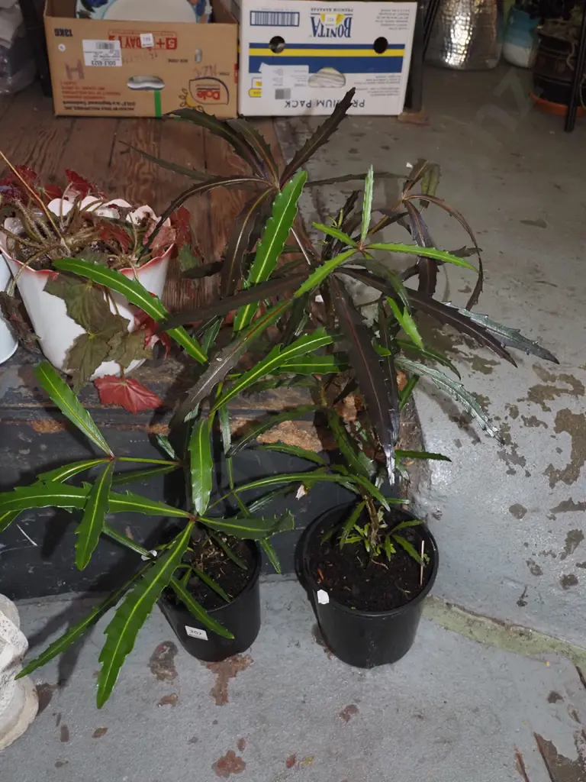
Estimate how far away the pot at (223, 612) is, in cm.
94.9
